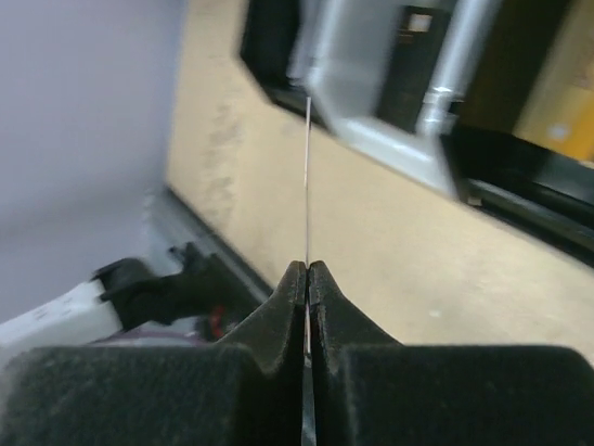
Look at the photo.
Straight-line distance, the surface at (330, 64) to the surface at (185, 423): 0.301 meters.
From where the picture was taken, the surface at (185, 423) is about 0.031 meters away.
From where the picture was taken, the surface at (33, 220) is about 0.721 meters away.
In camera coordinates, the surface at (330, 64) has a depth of 0.302 meters.
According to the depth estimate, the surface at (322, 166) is 0.426 meters from the camera.
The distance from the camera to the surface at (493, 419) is 0.031 meters.
